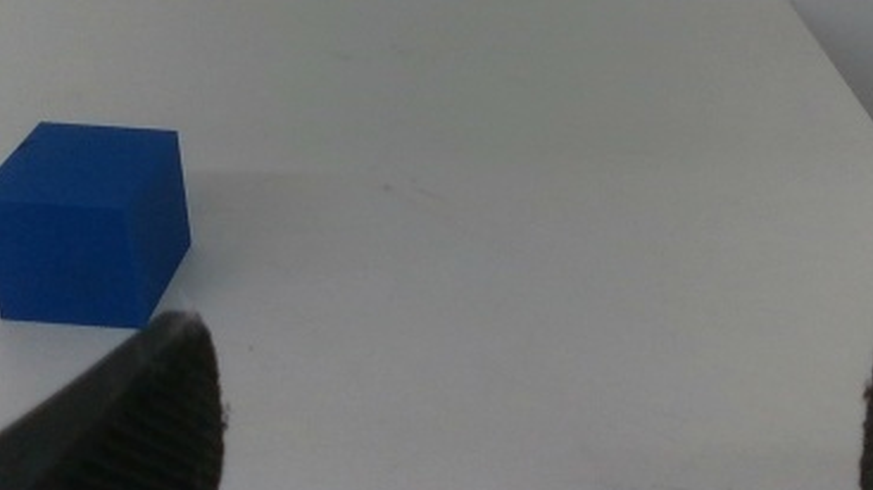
Question: Could you tell me how far to the left or right the blue cube is from the fingers, in millimeters? No need to be exact. Positive means left.
Answer: +141

Question: Estimate how much forward motion is left before the fingertips draw even with the blue cube. Answer in millimeters. No need to be exact.
Answer: 219

